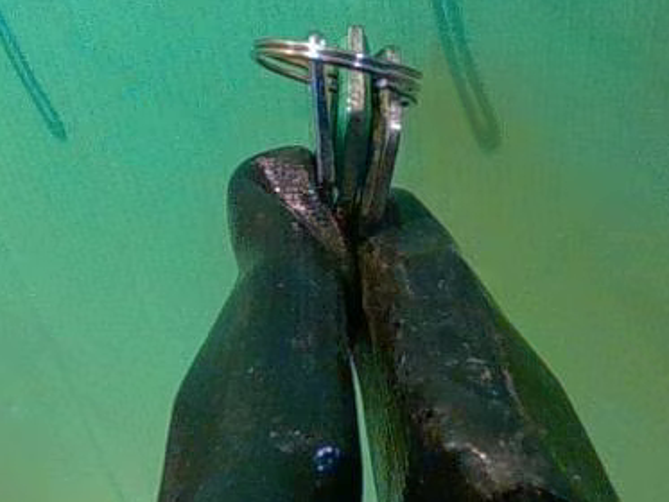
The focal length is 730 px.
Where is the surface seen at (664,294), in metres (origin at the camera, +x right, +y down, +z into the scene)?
(0.062, 0.008, 0.140)

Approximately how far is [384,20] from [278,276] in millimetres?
62

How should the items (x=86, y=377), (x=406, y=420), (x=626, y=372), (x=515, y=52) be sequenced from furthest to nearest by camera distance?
(x=86, y=377) → (x=626, y=372) → (x=515, y=52) → (x=406, y=420)

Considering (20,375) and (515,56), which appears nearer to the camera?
(515,56)

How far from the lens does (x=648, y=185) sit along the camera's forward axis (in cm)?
12.6

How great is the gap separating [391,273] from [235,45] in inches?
2.76

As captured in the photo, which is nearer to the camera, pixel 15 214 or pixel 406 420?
pixel 406 420

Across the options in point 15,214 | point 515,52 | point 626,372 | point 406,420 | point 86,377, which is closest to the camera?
point 406,420

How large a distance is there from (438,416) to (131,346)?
0.512 ft

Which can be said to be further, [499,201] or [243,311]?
[499,201]

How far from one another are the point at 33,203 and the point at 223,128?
65mm

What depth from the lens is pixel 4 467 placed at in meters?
0.29

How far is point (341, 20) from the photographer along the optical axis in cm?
12.2

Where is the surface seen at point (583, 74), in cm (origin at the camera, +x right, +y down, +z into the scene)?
(4.0, -2.9, 11.6)

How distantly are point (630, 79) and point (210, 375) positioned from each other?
85mm

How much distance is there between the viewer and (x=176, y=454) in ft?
0.21

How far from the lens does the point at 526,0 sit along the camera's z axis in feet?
0.36

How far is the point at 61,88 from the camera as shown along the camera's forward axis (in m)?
0.15

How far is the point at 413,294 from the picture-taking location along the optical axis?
0.249 feet

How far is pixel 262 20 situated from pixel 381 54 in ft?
0.13

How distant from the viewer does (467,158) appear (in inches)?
5.23

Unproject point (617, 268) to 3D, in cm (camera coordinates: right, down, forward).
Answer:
(5.3, 0.3, 13.9)

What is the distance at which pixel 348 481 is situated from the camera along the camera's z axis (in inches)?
2.46
